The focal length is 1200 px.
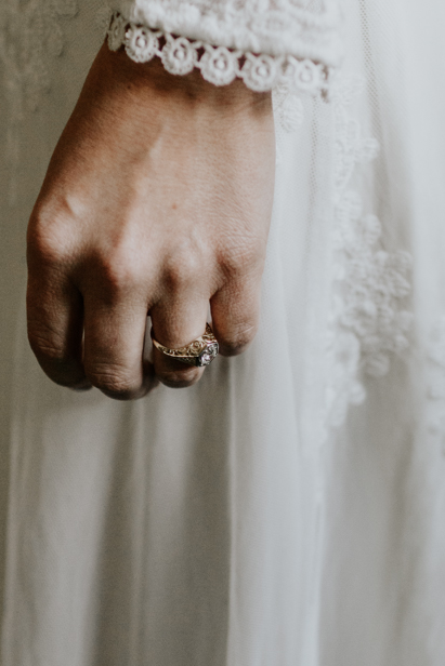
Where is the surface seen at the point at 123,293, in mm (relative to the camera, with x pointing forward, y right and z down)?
(469, -38, -15)

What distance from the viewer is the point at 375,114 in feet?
1.92

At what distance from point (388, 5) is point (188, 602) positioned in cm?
31

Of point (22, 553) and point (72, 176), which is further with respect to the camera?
point (22, 553)

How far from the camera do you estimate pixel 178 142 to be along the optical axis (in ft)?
1.55

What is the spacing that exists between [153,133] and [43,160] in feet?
0.51

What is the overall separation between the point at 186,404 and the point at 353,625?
0.60 feet

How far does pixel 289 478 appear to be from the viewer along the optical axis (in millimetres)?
575

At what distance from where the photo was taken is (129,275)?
18.3 inches

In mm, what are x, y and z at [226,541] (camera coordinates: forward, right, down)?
(588, 2, 103)

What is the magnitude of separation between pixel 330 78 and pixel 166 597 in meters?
0.28

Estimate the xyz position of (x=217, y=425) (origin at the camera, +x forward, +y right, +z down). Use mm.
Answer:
(574, -3, 44)

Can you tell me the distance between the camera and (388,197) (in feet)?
1.98

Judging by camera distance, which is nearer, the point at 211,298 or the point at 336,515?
the point at 211,298

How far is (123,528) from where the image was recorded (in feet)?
2.00

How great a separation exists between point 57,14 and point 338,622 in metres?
0.36

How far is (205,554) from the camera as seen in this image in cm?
60

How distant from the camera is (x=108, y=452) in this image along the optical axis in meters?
0.60

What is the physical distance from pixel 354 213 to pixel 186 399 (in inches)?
4.9

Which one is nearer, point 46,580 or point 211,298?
point 211,298

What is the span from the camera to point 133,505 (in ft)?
1.97
